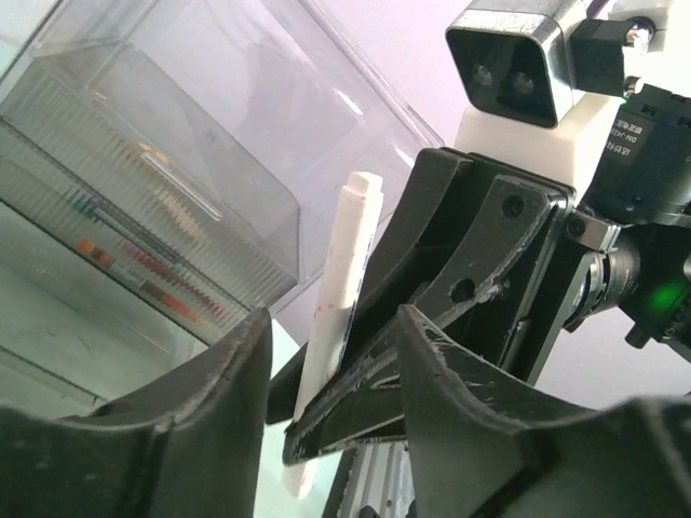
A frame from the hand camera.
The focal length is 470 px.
what's the gap in depth from point x=513, y=264 to point x=165, y=26
Reply in plain English.
27.1 centimeters behind.

Depth of point x=520, y=315 from the viewer? Reply in plain English.
I'd say 17.1 centimeters.

Given point x=447, y=300 and point x=95, y=370, return the one closer to the camera. Reply in plain English.
Point x=447, y=300 is in front.

how far away is point x=609, y=225 from the camera in this shot
Reply in plain English.
It's 15.6 centimeters away.

How far does point x=151, y=227 lie from the point of view of this shot? Reply in plain English.
It's roughly 34.8 centimeters from the lens.

How far is point x=151, y=227 from point x=520, y=315? Reply in plain English.
28.0 centimeters

